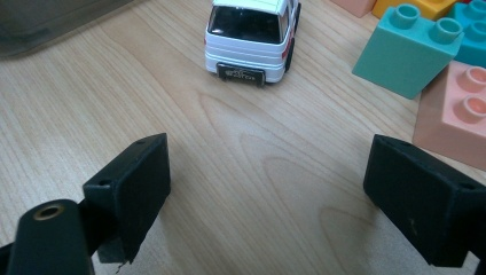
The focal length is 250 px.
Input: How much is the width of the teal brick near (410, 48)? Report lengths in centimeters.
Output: Somewhere near 3.2 cm.
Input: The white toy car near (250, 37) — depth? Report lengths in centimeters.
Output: Roughly 10.4 cm.
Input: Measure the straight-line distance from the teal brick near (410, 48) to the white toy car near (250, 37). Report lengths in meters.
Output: Around 0.067 m.
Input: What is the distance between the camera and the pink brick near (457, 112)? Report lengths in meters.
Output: Looks like 0.094 m.
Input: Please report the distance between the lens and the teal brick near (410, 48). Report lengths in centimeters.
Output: I'd say 10.3 cm.
